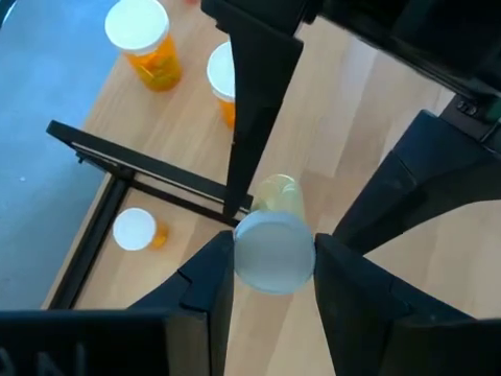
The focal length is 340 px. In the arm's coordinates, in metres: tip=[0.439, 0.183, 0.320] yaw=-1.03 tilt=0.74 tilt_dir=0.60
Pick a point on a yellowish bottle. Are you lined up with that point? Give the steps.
Yellowish bottle: pixel (275, 242)
Spot straight below the gripper: (277, 250)
Offset right in the image ≈ -0.001 m
Offset up in the image ≈ 0.000 m
Image right, in the arm's axes = (cos(yaw), sin(yaw)) = (cos(-1.03), sin(-1.03)) = (0.515, -0.857)
Image up, in the arm's axes = (-sin(yaw), cos(yaw)) = (0.857, 0.515)
Move = offset right × image right + offset up × image up = -0.001 × (0.515, -0.857) + 0.000 × (0.857, 0.515) = (-0.001, 0.001) m
Target = tip + move = (0.439, 0.183) + (-0.001, 0.001) = (0.438, 0.184) m
Length of the move = √((-0.001)² + 0.001²) = 0.001 m
Lined up (within 0.02 m)? 0.001 < 0.02, so yes
